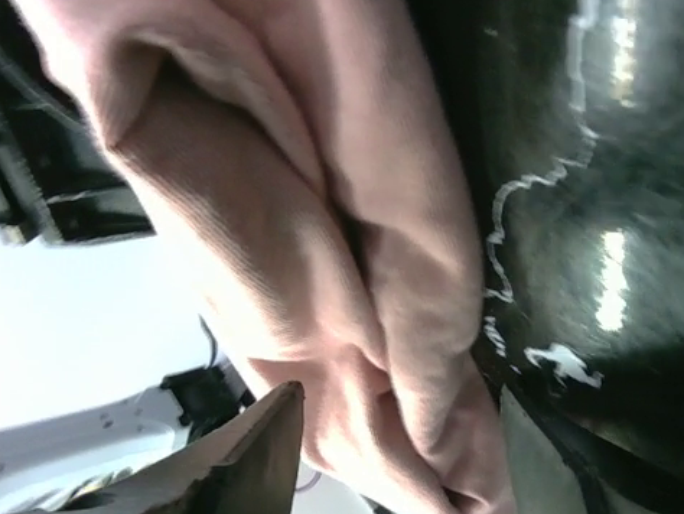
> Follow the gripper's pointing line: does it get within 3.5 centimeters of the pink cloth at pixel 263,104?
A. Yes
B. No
B.
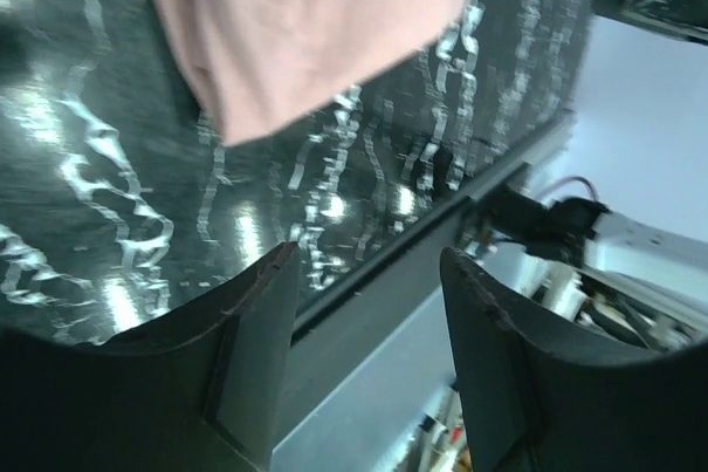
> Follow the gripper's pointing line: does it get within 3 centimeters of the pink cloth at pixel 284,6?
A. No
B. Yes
A.
